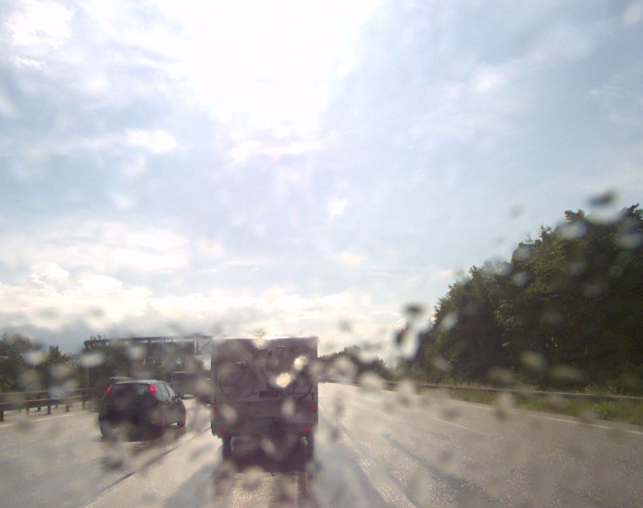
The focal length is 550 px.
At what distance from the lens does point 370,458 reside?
378 inches

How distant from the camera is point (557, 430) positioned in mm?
14248

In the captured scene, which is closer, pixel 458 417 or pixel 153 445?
pixel 153 445

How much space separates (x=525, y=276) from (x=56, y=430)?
83.2ft

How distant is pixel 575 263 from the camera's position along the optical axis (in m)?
25.3

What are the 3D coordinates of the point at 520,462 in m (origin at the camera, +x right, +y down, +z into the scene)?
(3.34, 3.46, 8.93)

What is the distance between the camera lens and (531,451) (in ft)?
33.3

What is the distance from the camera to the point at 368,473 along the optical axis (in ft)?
26.2

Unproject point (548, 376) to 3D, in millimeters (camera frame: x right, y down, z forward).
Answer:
(12004, 6496, 29202)

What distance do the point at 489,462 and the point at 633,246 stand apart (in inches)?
785

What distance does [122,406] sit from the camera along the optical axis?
13416 millimetres

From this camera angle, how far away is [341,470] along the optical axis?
838 cm

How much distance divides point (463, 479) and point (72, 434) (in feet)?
36.2

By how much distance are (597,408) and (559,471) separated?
12387 millimetres

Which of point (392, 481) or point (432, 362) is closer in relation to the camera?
point (392, 481)

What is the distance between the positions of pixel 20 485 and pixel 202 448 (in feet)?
12.0

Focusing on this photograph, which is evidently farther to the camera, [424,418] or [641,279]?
[641,279]

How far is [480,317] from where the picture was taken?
1671 inches

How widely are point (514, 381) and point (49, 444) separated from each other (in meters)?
27.9

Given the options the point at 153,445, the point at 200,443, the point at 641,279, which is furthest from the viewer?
the point at 641,279

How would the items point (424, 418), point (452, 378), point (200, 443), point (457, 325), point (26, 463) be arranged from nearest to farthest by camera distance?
point (26, 463)
point (200, 443)
point (424, 418)
point (457, 325)
point (452, 378)

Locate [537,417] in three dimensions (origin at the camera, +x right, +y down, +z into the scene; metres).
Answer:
(7.40, 5.56, 18.58)

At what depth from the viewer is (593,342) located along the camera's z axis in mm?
25563
